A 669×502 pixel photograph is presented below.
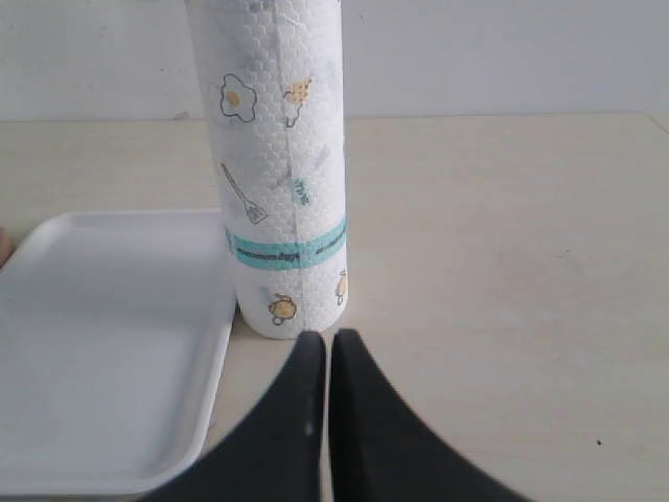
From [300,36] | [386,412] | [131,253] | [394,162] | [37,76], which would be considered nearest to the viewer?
[386,412]

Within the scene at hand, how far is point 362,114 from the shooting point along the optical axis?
682 mm

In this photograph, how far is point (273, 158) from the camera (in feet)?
0.943

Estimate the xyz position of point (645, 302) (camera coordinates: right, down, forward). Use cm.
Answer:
(22.5, 5.3, 37.5)

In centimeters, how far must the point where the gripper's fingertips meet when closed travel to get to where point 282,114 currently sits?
18.2

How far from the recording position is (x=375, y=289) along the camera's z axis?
15.71 inches

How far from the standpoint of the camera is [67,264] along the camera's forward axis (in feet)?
1.439

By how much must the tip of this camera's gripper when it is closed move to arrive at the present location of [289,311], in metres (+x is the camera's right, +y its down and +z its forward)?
(-0.029, 0.023, 0.229)

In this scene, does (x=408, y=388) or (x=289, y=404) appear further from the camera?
(x=408, y=388)

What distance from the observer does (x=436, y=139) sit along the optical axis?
61.8cm

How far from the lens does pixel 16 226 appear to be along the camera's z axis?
49.3 centimetres

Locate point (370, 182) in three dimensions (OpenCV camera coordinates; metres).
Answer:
(0.040, -0.049, 0.539)

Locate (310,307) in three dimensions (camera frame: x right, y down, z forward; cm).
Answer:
(-1.5, 5.4, 35.2)

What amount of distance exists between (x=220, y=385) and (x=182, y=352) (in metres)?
0.041

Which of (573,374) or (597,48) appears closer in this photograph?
(573,374)

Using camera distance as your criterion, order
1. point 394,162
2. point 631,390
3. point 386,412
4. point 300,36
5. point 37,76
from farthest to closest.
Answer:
point 37,76 → point 394,162 → point 631,390 → point 300,36 → point 386,412

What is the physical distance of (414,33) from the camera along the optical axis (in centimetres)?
61.8

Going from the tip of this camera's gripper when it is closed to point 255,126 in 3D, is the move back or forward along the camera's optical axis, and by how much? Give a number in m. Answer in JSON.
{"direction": "forward", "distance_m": 0.157}

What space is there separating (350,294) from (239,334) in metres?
0.088

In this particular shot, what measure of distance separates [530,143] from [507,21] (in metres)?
0.145

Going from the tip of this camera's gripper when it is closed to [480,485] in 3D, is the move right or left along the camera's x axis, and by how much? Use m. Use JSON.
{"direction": "right", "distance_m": 0.018}

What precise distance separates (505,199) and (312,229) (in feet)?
0.844

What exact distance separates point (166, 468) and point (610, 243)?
1.235 ft

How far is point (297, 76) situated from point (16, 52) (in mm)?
556

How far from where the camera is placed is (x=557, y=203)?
49.1 cm

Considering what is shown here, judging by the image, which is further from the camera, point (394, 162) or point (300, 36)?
point (394, 162)

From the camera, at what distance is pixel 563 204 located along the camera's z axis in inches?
19.25
